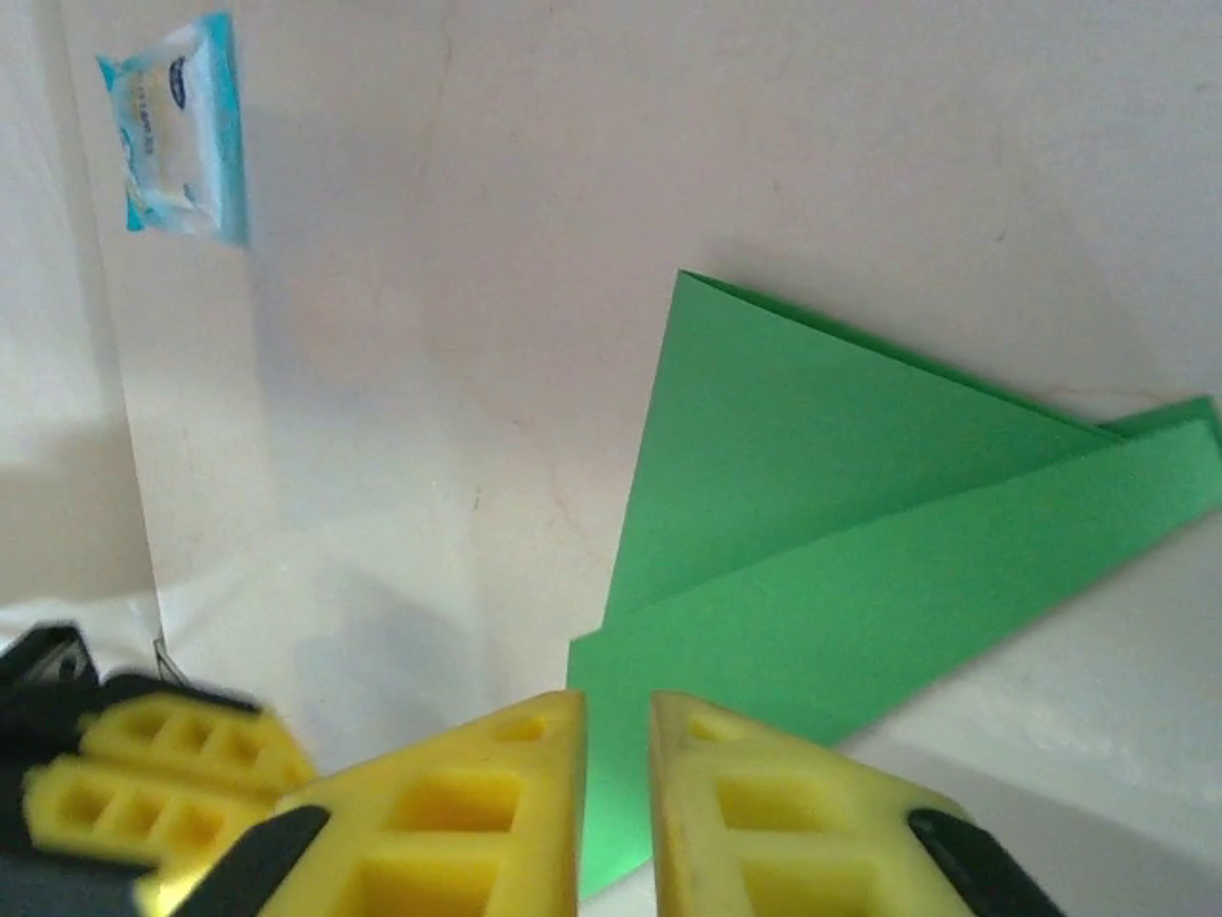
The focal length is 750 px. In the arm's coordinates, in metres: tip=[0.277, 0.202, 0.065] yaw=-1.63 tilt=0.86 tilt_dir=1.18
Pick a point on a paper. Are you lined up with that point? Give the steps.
Paper: pixel (808, 447)
Spot straight below the gripper: (850, 607)
Offset right in the image ~ -0.011 m
Offset up in the image ~ 0.026 m
Image right, in the arm's axes = (cos(yaw), sin(yaw)) = (cos(-1.63), sin(-1.63)) = (-0.059, -0.998)
Image up, in the arm's axes = (-sin(yaw), cos(yaw)) = (0.998, -0.059)
Move = offset right * image right + offset up * image up = -0.011 * (-0.059, -0.998) + 0.026 * (0.998, -0.059) = (0.027, 0.009) m
New position = tip + move = (0.277, 0.202) + (0.027, 0.009) = (0.304, 0.211) m
Distance to move = sqrt(0.027**2 + 0.009**2) = 0.028 m
Lined up (within 0.02 m)? 0.028 >= 0.02, so no
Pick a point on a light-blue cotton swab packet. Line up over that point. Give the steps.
Light-blue cotton swab packet: pixel (176, 90)
Spot straight below the gripper: (850, 607)
Offset right in the image ~ -0.345 m
Offset up in the image ~ 0.145 m
Image right, in the arm's axes = (cos(yaw), sin(yaw)) = (cos(-1.63), sin(-1.63)) = (-0.059, -0.998)
Image up, in the arm's axes = (-sin(yaw), cos(yaw)) = (0.998, -0.059)
Move = offset right * image right + offset up * image up = -0.345 * (-0.059, -0.998) + 0.145 * (0.998, -0.059) = (0.165, 0.336) m
New position = tip + move = (0.277, 0.202) + (0.165, 0.336) = (0.442, 0.538) m
Distance to move = sqrt(0.165**2 + 0.336**2) = 0.374 m
Already lined up (within 0.02 m)? 0.374 >= 0.02, so no
